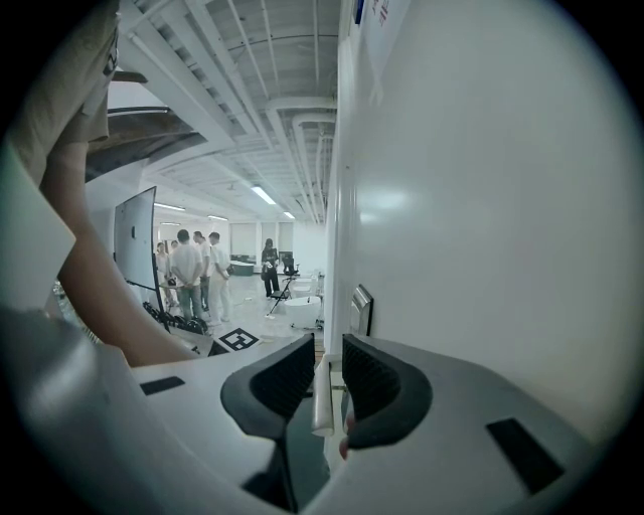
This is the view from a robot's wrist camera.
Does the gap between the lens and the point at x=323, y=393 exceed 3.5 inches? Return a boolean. true
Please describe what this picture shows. A wide-angle view past a pair of black gripper jaws shows a bright white room with several people standing in the background, a person's arm on the left and a pale, smooth surface on the right.
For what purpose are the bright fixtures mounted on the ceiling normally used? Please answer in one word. Lighting
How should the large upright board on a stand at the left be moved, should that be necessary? Slowly, keeping it upright and steady.
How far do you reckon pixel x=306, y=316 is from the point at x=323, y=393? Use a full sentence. The vector from pixel x=306, y=316 to the point at x=323, y=393 has a length of 99.8 inches.
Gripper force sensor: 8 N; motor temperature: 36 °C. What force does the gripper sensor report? 8 N
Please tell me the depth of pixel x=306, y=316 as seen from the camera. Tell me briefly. Pixel x=306, y=316 lies at roughly 99.2 inches from the camera.
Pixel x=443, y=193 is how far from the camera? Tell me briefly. Pixel x=443, y=193 lies at roughly 2.6 inches from the camera.
